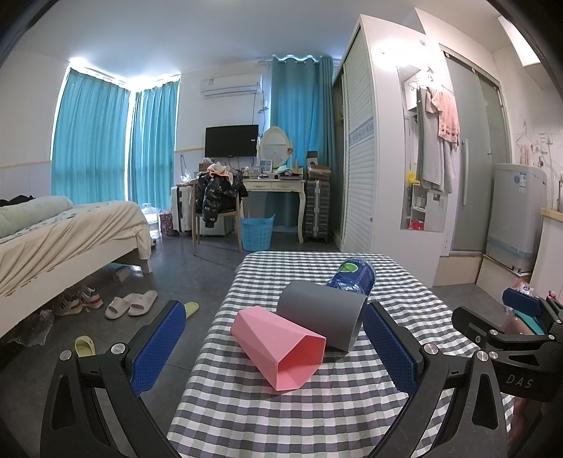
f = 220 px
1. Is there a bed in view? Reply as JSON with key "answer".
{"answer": "yes"}
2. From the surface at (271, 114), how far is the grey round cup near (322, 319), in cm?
286 centimetres.
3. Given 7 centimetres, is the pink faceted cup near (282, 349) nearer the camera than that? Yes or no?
No.
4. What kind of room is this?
It is a bedroom with a wardrobe and a desk.
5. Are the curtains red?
No, they're blue.
